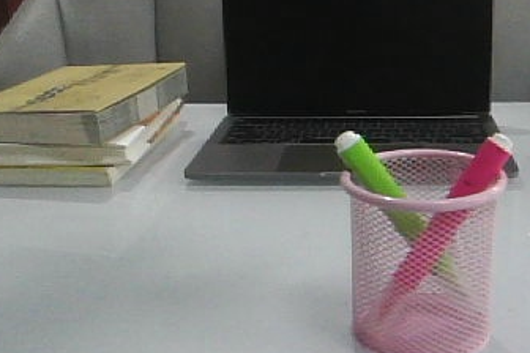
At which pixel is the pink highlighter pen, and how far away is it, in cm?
(474, 177), 41.4 cm
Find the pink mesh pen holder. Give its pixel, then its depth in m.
(425, 273), 0.401 m
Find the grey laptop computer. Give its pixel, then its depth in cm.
(384, 37), 86.6 cm
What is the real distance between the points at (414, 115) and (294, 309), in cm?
44.2
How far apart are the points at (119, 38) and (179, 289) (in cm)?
83.6
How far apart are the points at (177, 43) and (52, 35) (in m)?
0.183
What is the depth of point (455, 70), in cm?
87.1
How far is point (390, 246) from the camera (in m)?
0.397
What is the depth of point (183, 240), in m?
0.593
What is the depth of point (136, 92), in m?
0.755
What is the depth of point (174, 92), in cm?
83.0
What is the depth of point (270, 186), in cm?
69.5
